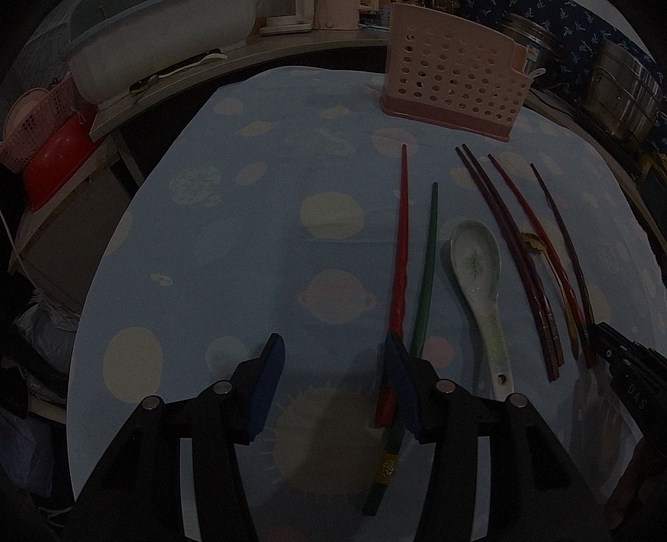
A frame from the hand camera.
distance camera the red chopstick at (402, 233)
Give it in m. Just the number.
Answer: 0.174
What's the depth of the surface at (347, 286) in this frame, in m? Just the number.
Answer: 0.154
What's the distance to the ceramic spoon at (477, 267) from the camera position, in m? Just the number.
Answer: 0.153
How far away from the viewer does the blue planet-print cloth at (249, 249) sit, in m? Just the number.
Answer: 0.165
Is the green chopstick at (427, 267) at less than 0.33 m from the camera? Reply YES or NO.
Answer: YES.
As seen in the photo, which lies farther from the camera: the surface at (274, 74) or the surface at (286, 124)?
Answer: surface at (274, 74)
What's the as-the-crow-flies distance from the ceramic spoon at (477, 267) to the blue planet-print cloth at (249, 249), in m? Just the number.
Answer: 0.153
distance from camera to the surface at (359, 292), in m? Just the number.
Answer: 0.152
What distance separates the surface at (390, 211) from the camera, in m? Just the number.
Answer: 0.185
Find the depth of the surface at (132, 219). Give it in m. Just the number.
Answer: 0.176
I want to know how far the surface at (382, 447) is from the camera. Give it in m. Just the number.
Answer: 0.107
